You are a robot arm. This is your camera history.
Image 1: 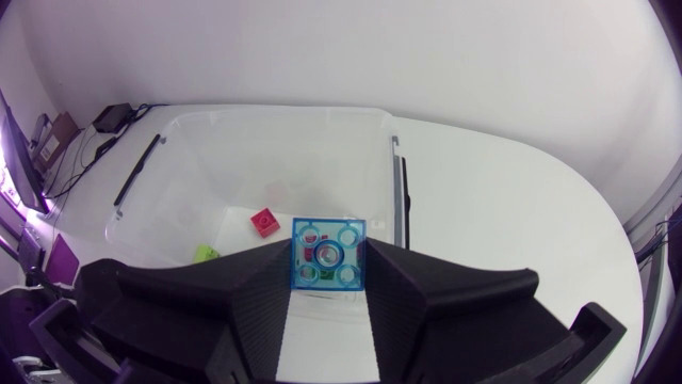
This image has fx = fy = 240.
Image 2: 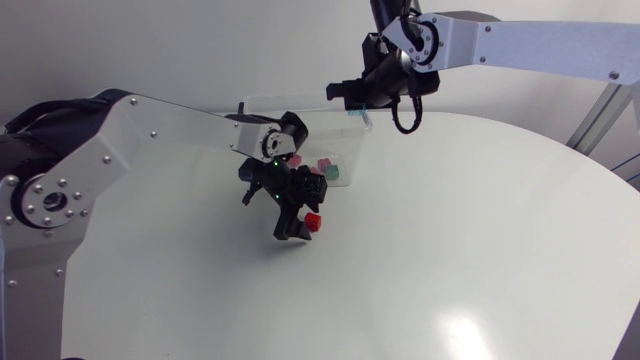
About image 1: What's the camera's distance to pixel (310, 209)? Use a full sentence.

Pixel (310, 209) appears at a camera distance of 36.0 cm.

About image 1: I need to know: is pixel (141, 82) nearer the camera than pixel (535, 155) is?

no

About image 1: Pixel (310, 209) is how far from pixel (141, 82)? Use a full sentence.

Pixel (141, 82) and pixel (310, 209) are 76.6 cm apart.

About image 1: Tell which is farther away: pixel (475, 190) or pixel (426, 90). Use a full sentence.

When pixel (475, 190) and pixel (426, 90) are compared by camera distance, the farther is pixel (426, 90).

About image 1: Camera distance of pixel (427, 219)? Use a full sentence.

Seen from the camera, pixel (427, 219) lies at a depth of 34.7 cm.

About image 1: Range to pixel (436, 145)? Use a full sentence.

Judging by eye, pixel (436, 145) is 44.0 cm from the camera.

